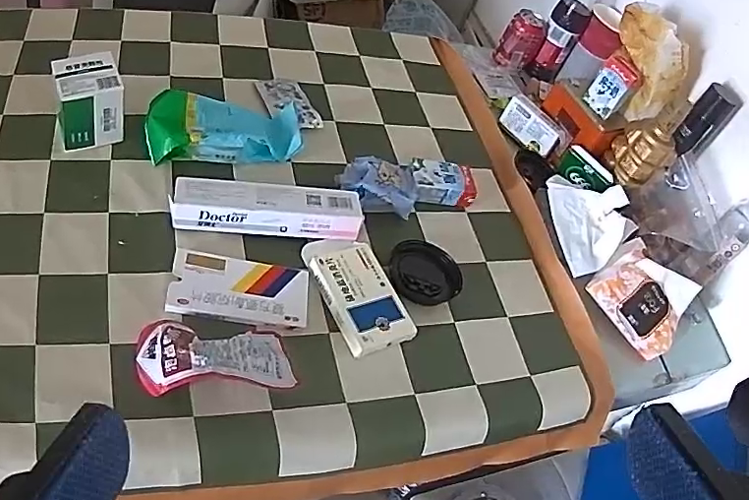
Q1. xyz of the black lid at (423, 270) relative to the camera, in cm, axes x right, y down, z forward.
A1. (5.6, 4.7, 72.1)

